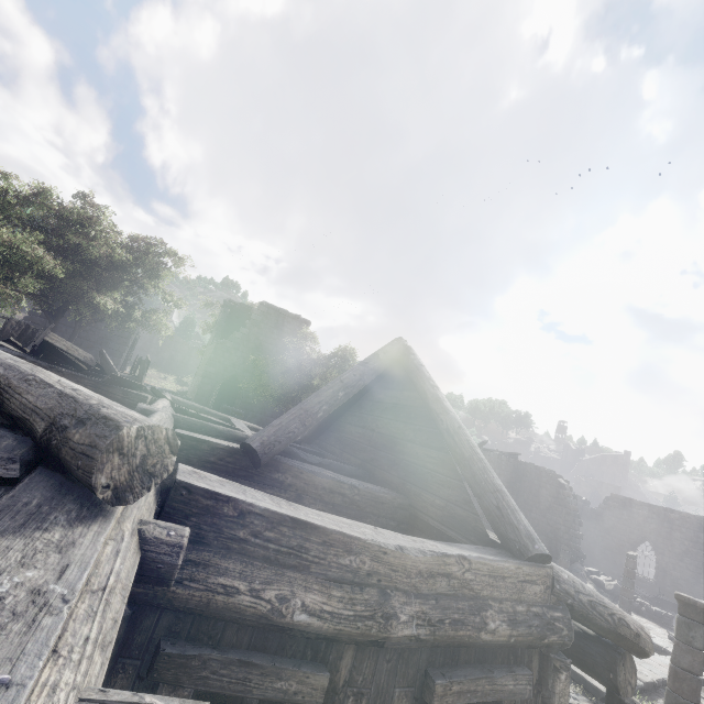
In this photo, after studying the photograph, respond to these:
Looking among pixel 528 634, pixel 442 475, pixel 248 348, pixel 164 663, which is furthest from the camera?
pixel 248 348

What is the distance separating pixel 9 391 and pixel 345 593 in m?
2.97

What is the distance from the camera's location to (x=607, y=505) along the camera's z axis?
32188mm

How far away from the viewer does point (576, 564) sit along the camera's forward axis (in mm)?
23969

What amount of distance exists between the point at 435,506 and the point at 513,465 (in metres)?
28.3

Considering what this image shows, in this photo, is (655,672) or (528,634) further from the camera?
(655,672)

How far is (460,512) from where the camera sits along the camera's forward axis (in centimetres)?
522

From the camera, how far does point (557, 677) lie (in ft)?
12.6

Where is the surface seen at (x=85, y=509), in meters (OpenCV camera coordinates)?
(-1.35, 0.80, 1.79)

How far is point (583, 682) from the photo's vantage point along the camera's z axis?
35.1 ft

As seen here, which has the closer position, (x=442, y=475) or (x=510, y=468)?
(x=442, y=475)

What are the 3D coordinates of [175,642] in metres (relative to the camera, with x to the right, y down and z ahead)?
(-1.25, 2.05, 2.48)

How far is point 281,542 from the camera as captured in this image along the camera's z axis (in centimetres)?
283

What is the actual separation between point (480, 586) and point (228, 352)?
2336cm

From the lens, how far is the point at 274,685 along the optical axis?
8.72 feet

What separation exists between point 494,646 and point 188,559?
10.6 ft

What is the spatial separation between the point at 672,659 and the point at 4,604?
12280 millimetres

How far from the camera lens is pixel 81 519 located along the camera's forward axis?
1.71 m

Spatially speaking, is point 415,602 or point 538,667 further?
point 538,667

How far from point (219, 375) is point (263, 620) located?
76.1 feet

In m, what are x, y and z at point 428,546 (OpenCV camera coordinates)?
(0.78, 1.98, 3.59)

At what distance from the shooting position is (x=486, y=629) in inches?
138

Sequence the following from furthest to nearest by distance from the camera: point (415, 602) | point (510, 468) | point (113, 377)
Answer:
1. point (510, 468)
2. point (113, 377)
3. point (415, 602)
